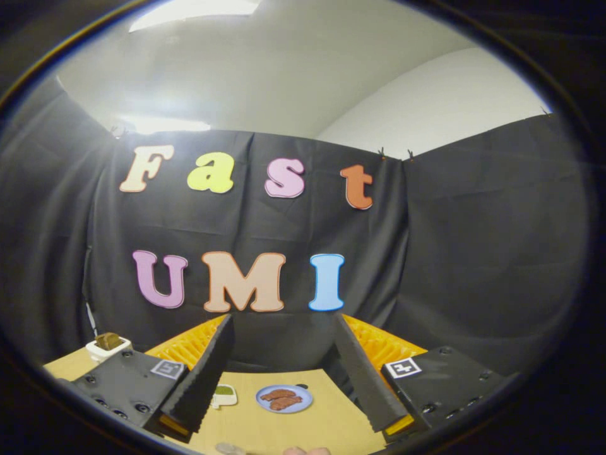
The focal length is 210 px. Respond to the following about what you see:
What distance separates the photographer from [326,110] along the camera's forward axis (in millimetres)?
2296

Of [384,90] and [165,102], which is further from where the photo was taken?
[165,102]

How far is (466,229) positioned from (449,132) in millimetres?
700

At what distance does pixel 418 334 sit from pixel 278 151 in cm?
127.3

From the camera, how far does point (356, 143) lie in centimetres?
184.6

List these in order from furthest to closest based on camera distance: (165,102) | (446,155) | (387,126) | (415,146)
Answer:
(165,102) → (387,126) → (415,146) → (446,155)

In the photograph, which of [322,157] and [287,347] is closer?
[287,347]

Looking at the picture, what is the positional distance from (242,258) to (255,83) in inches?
89.86

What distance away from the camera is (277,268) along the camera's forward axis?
879 millimetres

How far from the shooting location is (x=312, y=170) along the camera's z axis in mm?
1055

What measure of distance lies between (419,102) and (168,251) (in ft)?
6.457

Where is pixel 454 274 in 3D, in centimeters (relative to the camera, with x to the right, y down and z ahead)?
(66.3, 22.2, 69.9)

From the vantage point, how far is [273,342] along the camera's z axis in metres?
0.790

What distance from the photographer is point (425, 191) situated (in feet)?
3.199

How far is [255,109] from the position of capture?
2257 millimetres

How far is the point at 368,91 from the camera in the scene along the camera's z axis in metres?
1.800

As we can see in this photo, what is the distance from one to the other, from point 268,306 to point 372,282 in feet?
1.612

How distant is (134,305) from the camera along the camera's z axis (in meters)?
0.728

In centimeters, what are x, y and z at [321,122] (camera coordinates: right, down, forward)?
(28.2, -169.6, 258.1)

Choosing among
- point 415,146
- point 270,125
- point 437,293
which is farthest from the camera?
point 270,125

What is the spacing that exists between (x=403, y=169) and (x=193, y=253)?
1.302 metres

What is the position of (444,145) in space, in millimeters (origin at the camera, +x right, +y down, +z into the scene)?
(794, -528, 865)

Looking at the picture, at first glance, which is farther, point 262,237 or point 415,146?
point 415,146
